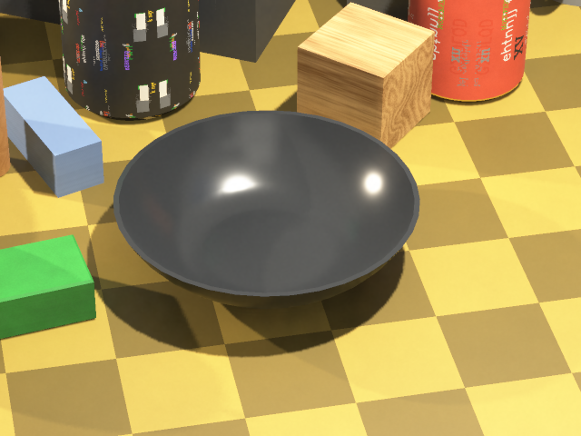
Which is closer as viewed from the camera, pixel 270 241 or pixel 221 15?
pixel 270 241

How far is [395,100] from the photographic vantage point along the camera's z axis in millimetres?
1214

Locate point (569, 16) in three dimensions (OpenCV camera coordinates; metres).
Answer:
(0.182, -0.131, 1.351)

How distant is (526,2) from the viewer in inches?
49.08

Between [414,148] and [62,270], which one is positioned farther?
[414,148]

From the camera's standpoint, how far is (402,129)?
4.061ft

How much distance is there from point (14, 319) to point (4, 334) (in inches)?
0.42

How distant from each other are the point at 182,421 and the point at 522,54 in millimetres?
360

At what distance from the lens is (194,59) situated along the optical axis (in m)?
1.254

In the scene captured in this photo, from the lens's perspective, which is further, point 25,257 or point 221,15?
point 221,15

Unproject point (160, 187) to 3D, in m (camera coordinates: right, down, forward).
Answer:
(-0.073, -0.017, 1.166)

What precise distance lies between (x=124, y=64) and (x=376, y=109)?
5.95 inches

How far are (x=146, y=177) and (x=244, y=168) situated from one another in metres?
0.063

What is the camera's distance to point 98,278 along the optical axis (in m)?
1.136

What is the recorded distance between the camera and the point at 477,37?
1.238 meters

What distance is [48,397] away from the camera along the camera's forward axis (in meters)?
1.061

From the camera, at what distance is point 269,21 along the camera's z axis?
1.315m
